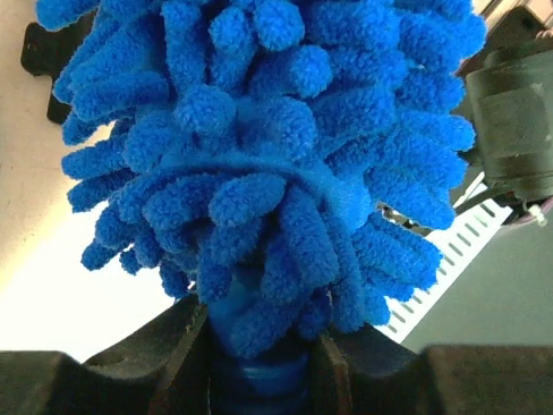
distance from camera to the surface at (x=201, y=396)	9.0 centimeters
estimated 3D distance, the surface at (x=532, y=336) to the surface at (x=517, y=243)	8.9 centimeters
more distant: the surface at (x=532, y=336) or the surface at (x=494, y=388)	the surface at (x=532, y=336)
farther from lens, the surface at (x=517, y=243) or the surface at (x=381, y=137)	the surface at (x=517, y=243)
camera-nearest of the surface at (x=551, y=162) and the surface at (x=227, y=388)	the surface at (x=227, y=388)
